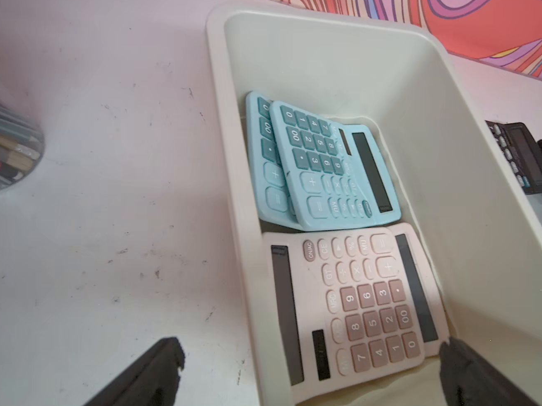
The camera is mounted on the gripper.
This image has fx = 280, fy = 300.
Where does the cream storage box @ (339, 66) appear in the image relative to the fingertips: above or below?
above
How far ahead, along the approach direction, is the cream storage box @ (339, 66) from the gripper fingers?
23.8 centimeters
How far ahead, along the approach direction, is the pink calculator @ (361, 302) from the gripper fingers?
11.4 centimeters
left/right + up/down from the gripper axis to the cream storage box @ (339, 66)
right by 3.1 centimeters and up by 7.3 centimeters
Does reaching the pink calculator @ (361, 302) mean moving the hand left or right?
right
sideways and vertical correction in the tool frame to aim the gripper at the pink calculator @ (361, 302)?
right by 4.6 centimeters and down by 9.6 centimeters
